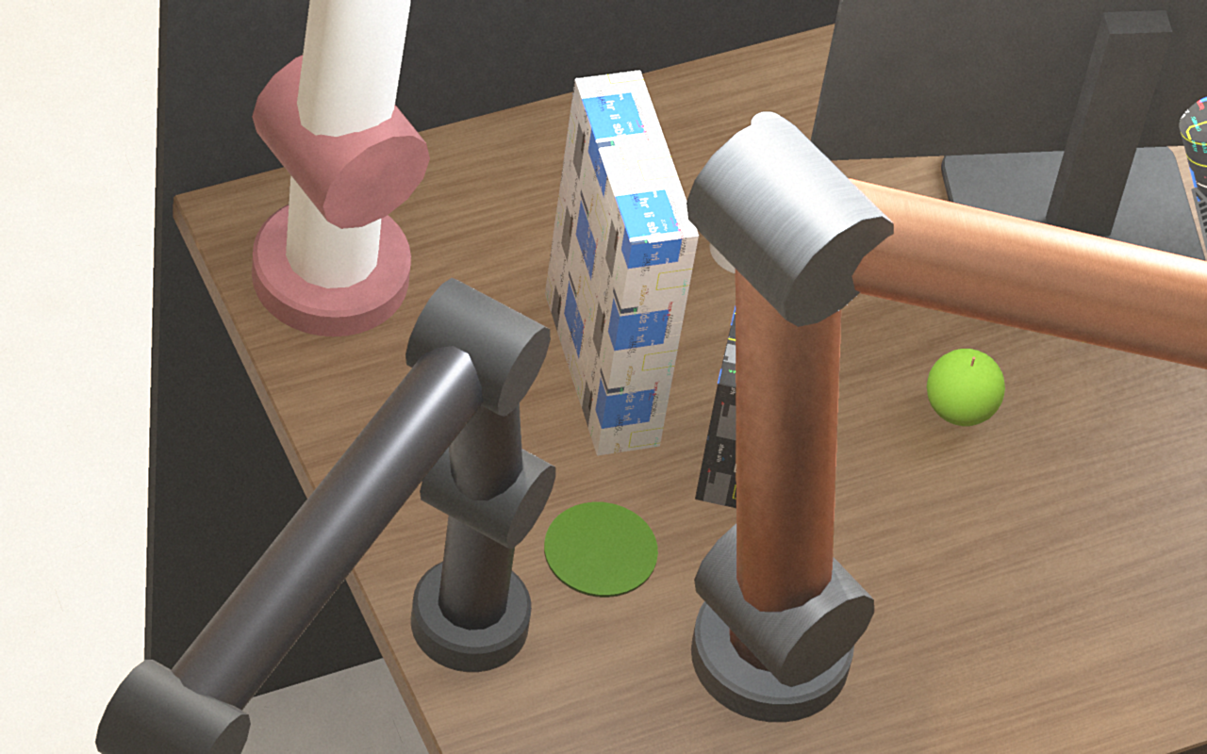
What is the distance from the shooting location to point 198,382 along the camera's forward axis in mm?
3900

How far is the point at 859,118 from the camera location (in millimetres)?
3600

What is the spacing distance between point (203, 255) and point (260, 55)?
190mm

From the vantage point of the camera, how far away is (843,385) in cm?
361.4

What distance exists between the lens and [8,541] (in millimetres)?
4463

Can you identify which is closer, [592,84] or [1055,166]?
[592,84]

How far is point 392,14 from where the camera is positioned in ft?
10.923

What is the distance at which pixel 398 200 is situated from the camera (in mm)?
3497

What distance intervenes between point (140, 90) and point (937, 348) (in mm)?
1519

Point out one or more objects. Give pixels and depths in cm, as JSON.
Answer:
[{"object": "monitor", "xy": [1027, 106], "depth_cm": 361.9}]

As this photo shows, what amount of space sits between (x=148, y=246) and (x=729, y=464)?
1424mm

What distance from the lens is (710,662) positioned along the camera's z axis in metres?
3.378

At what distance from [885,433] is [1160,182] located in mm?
399

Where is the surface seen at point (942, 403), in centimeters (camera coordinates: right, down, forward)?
(29.1, 2.3, 356.5)

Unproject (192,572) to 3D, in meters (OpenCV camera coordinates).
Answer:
(-0.409, 0.195, 4.143)

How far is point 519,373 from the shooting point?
3044 millimetres

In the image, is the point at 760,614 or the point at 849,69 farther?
the point at 849,69

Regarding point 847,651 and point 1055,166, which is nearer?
point 847,651
